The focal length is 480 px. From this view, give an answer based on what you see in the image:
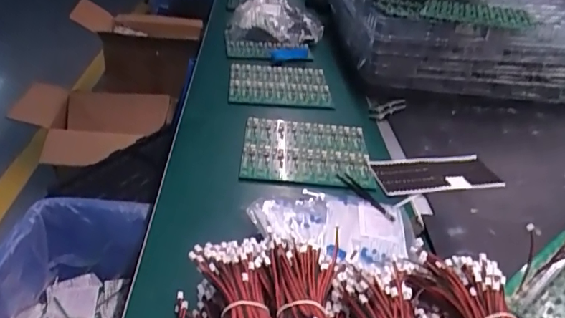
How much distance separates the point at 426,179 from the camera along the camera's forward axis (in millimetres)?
717

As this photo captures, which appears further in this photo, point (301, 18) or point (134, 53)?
point (134, 53)

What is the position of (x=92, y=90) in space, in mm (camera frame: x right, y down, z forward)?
(-708, -255, 1788)

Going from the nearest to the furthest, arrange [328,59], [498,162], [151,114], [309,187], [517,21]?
1. [309,187]
2. [498,162]
3. [517,21]
4. [328,59]
5. [151,114]

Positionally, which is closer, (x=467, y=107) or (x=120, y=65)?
(x=467, y=107)

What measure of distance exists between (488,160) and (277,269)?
0.497 metres

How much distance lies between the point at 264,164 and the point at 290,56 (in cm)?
41.4

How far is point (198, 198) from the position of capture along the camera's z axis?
2.190 feet

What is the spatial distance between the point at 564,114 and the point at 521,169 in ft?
0.881

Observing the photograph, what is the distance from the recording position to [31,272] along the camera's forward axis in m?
0.768

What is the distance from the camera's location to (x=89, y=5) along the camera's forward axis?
5.579ft

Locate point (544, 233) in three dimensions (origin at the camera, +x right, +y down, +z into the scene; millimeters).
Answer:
(349, 99, 638)

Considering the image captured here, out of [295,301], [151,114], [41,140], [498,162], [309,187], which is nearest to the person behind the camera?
[295,301]

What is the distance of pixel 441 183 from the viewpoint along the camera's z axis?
710 mm

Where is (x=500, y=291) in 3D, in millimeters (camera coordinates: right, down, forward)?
(199, 121, 438)

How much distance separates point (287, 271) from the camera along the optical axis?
0.433 meters

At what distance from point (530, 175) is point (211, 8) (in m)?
1.260

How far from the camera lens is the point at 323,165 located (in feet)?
2.379

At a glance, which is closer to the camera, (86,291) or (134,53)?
(86,291)

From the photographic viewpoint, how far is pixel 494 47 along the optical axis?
0.892m

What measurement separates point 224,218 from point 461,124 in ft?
1.740

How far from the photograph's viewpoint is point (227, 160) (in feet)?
2.377

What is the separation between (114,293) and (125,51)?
100.0 centimetres
